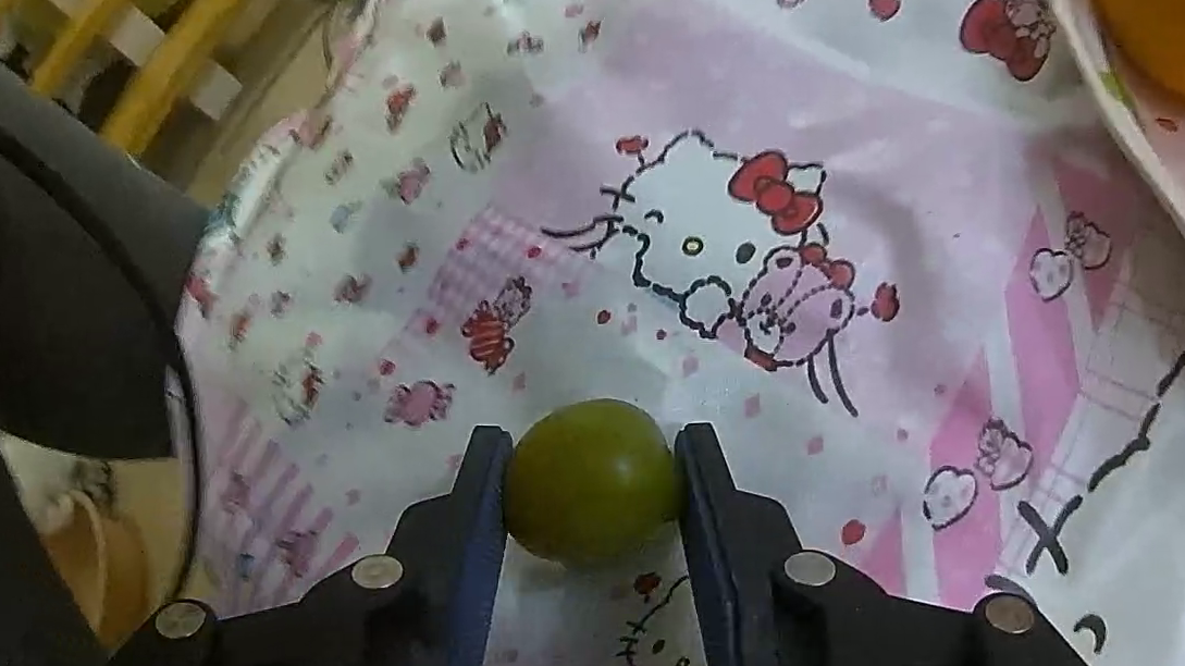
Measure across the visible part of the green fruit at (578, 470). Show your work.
Physical size ≈ 2.8 cm
Edges: (550, 414), (621, 555)
Size in pixels = √((621 − 550)² + (555 − 414)²) = 158 px
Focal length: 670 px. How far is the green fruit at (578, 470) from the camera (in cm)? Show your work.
Depth = focal length × physical size / size in pixels = 670 × 2.8 / 158 = 11.9 cm
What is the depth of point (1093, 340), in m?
0.118
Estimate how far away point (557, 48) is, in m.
0.183
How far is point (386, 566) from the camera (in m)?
0.079
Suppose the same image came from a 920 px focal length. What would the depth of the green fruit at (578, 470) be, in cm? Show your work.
Depth = focal length × physical size / size in pixels = 920 × 2.8 / 158 = 16.3 cm
